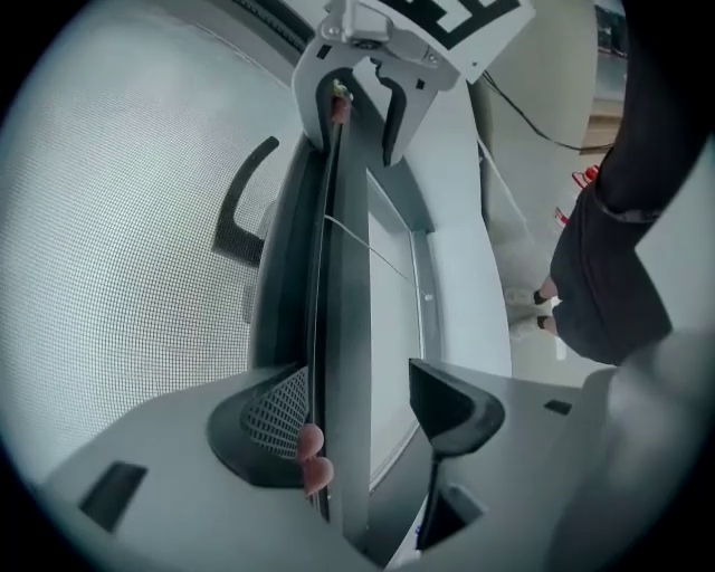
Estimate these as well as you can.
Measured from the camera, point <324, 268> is 4.4 inches away.
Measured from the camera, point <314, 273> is 4.2 inches away.
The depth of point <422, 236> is 28.3 inches.
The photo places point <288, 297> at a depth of 3.8 inches.
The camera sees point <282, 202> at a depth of 4.1 inches.
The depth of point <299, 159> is 4.5 inches.
